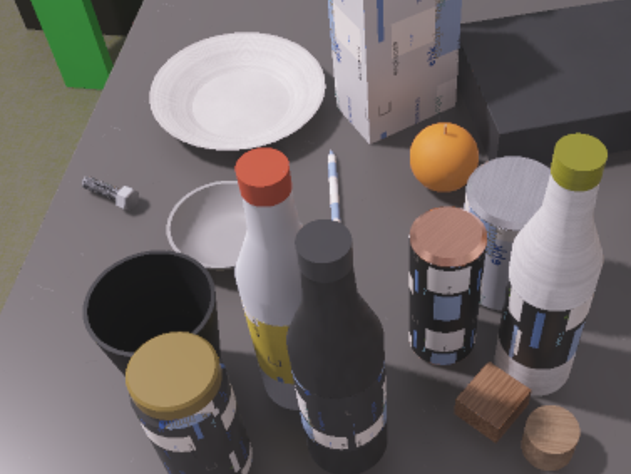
**Question:** Which is closer to the camera if you compare the surface at x=107, y=305 and the bottle at pixel x=553, y=272?
**Answer:** bottle at pixel x=553, y=272

**Question:** How far back from the lens is the surface at x=335, y=453 (inches)? Number only.
**Answer:** 23.1

**Question:** What's the range from the camera to the can at pixel x=446, y=283 (inches)? Number only.
**Answer:** 22.8

**Question:** Quick one: the surface at x=359, y=237 or the block at pixel x=492, y=402, which is farther out from the camera?
**Answer:** surface at x=359, y=237

**Question:** distance from camera to the surface at x=362, y=9 (inches)? Number only.
**Answer:** 28.1

**Question:** Estimate depth: the surface at x=621, y=42. Report lengths in inches. Number only.
**Answer:** 32.2

